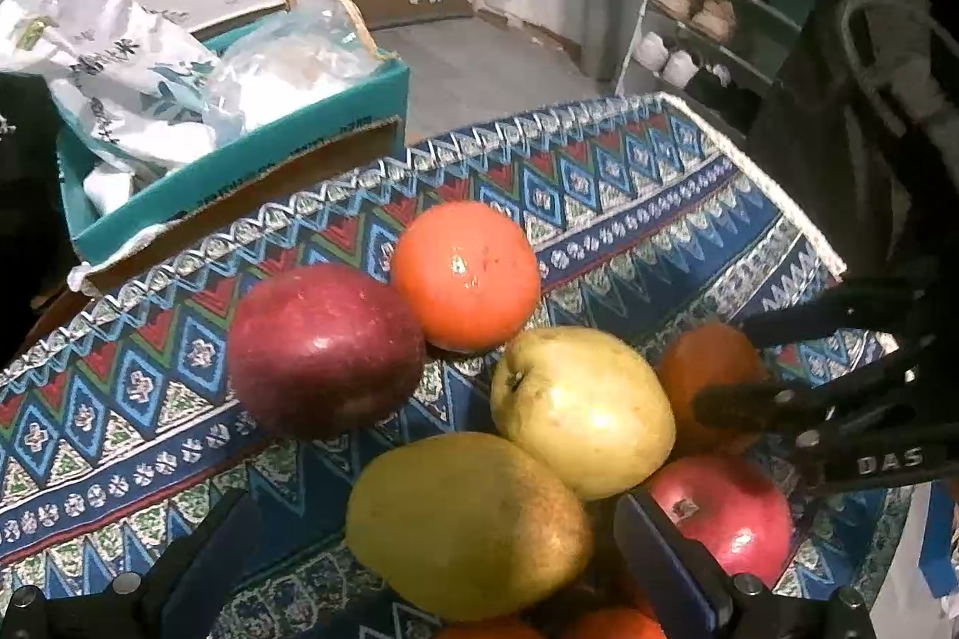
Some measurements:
| the red apple at column 327, row 349 est. width | 0.071 metres |
